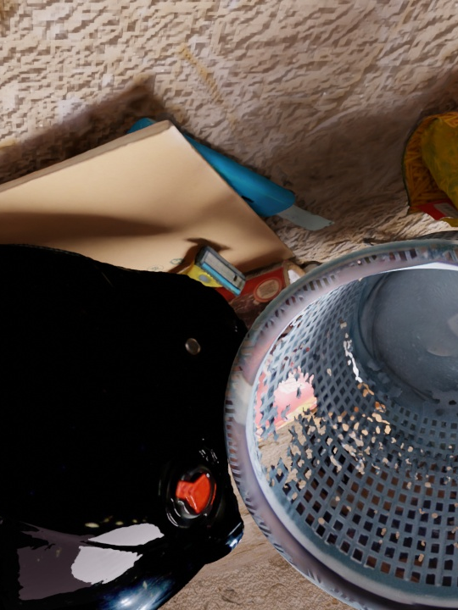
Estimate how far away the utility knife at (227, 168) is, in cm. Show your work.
Edges: (133, 124), (320, 228)
True size across the line of sight ≈ 13.9 cm
Apparent size = √((320 - 133)² + (228 - 124)²) = 214 px
Focal length ≈ 780 px
Depth = focal length · true size / apparent size = 780 · 13.9 / 214 = 50.7 cm
